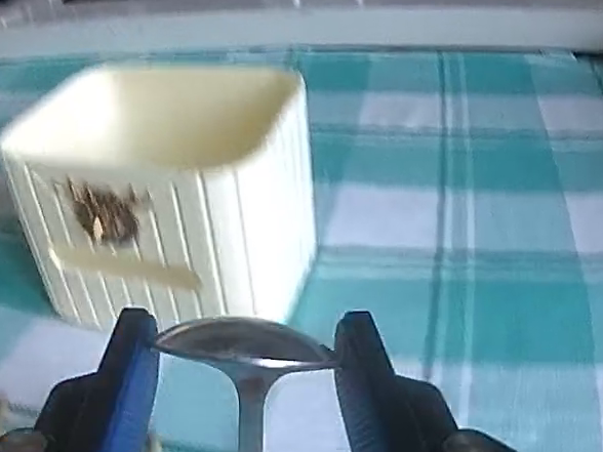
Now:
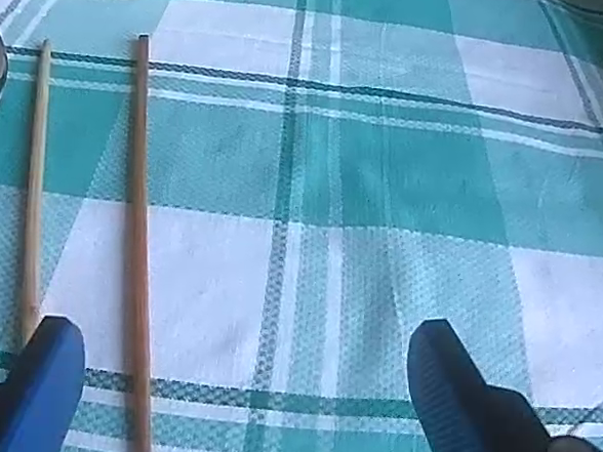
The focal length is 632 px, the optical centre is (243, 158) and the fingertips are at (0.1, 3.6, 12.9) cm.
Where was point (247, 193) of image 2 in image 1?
out of view
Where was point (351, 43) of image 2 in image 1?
[481, 404]
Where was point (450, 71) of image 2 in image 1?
[586, 426]
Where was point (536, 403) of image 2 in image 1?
out of view
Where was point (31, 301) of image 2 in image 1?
out of view
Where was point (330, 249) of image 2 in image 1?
out of view
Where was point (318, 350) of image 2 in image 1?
out of view
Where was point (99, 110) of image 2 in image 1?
out of view
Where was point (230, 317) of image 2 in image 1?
out of view
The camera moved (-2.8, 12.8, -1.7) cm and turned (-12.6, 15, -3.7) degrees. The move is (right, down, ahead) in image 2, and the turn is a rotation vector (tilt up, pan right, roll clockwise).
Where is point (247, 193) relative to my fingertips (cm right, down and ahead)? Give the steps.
Same point in image 1: out of view, so can't triangulate
Estimated depth ≈ 25.7 cm
Right of the camera = (x - centre x) · depth / focal length = (247 - 243) · 25.7 / 632 = 0.2 cm
Down from the camera = (y - centre y) · depth / focal length = (193 - 158) · 25.7 / 632 = 1.4 cm
From the fingertips = (right, down, depth) - fingertips = (0.2, 1.4, 25.7) - (0.1, 3.6, 12.9) = (0.1, -2.2, 12.8) cm
Between the fingers? no
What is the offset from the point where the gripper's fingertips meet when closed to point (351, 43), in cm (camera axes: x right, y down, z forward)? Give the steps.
Same point in image 1: (481, 404)
Lens distortion: too large to triangulate
Estimated depth ≈ 34.9 cm
Right of the camera ≈ 6.1 cm
Down from the camera ≈ -6.5 cm
From the fingertips = (right, down, depth) - fingertips = (6.1, -6.5, 34.9) - (0.1, 3.6, 12.9) = (6.0, -10.1, 22.0) cm
Between the fingers? no
